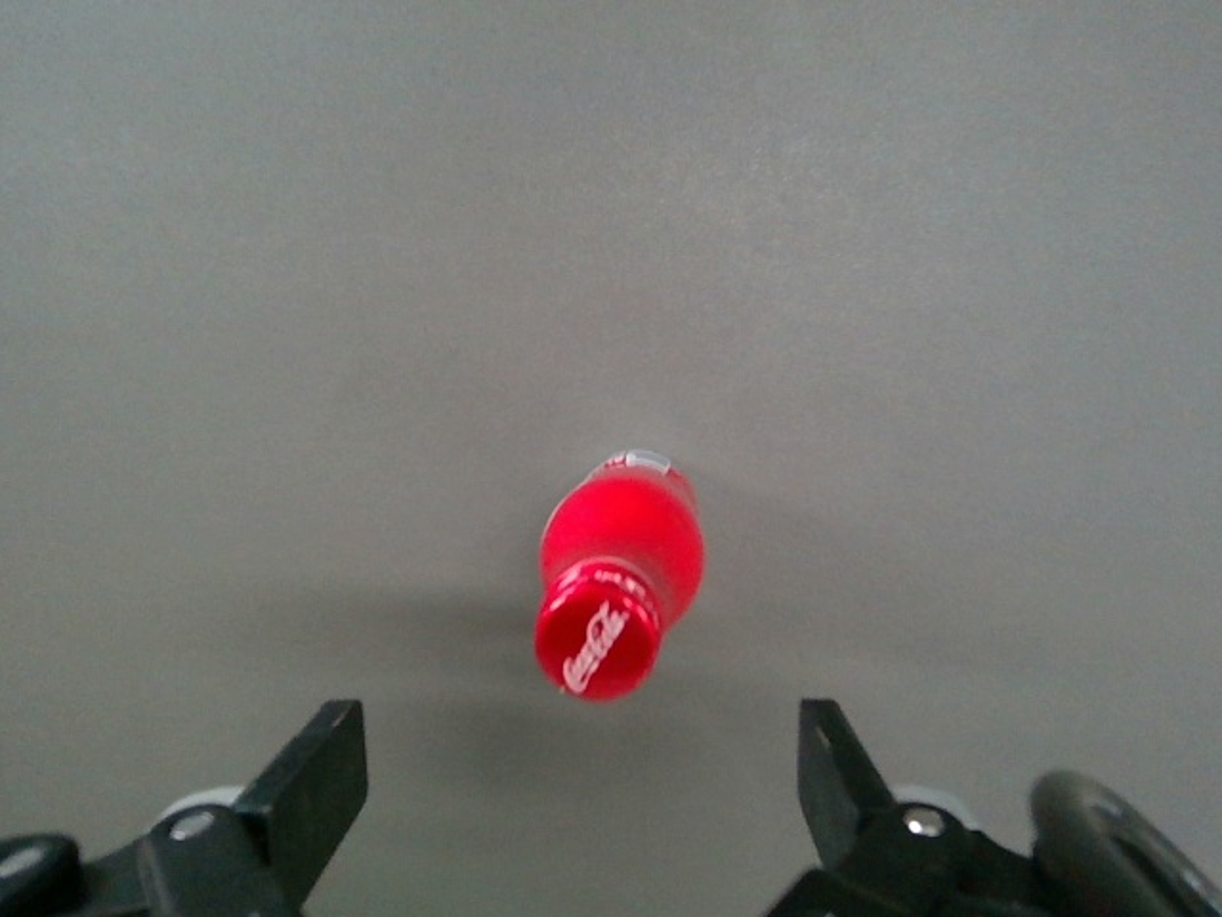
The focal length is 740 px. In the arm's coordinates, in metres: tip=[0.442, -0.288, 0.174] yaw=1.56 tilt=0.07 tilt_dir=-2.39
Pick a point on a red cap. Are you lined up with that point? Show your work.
Red cap: pixel (600, 629)
Spot straight below the gripper: (620, 544)
Offset right in the picture ≈ 0.007 m, after correcting for the viewing angle (in raw pixels, the point is left of the landing spot)
Offset up in the picture ≈ 0.020 m, after correcting for the viewing angle (in raw pixels, the point is below the landing spot)
Picture right, in the arm's axes = (cos(yaw), sin(yaw)) = (cos(1.56), sin(1.56)) = (0.011, 1.000)
Picture up, in the arm's axes = (-sin(yaw), cos(yaw)) = (-1.000, 0.011)
Move = offset right * picture right + offset up * picture up = 0.007 * (0.011, 1.000) + 0.020 * (-1.000, 0.011) = (-0.020, 0.007) m
Goal = tip + move = (0.442, -0.288) + (-0.020, 0.007) = (0.422, -0.281) m
Distance to move = sqrt((-0.020)^2 + 0.007^2) = 0.021 m
Lined up (within 0.02 m)? 0.021 >= 0.02, so no
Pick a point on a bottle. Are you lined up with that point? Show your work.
Bottle: pixel (621, 553)
Spot straight below the gripper: (620, 544)
Offset right in the picture ≈ 0.011 m
Offset up in the picture ≈ 0.031 m
Picture right, in the arm's axes = (cos(yaw), sin(yaw)) = (cos(1.56), sin(1.56)) = (0.011, 1.000)
Picture up, in the arm's axes = (-sin(yaw), cos(yaw)) = (-1.000, 0.011)
Move = offset right * picture right + offset up * picture up = 0.011 * (0.011, 1.000) + 0.031 * (-1.000, 0.011) = (-0.031, 0.011) m
Goal = tip + move = (0.442, -0.288) + (-0.031, 0.011) = (0.411, -0.277) m
Distance to move = sqrt((-0.031)^2 + 0.011^2) = 0.033 m
Lined up (within 0.02 m)? 0.033 >= 0.02, so no
